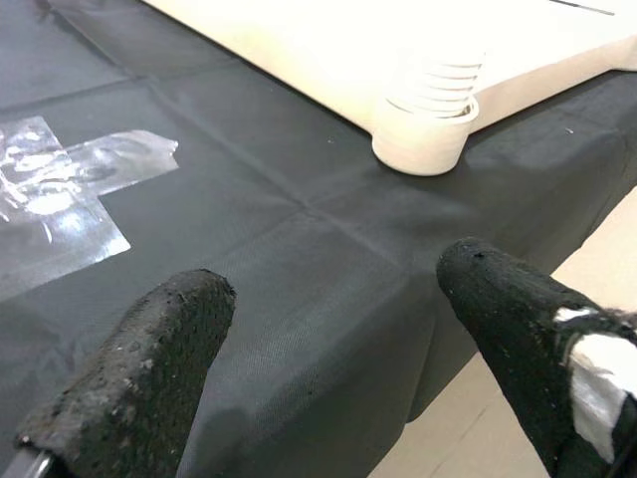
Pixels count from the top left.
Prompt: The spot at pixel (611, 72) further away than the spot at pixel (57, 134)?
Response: Yep

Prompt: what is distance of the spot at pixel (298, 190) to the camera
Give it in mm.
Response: Roughly 225 mm from the viewpoint.

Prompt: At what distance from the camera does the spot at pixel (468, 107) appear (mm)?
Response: 240 mm from the camera.

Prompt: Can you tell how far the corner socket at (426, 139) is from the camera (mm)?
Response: The depth is 229 mm.

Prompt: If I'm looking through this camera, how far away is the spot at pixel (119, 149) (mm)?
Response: Estimated at 242 mm.

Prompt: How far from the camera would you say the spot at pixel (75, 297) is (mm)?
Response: The camera is 164 mm from the spot at pixel (75, 297).

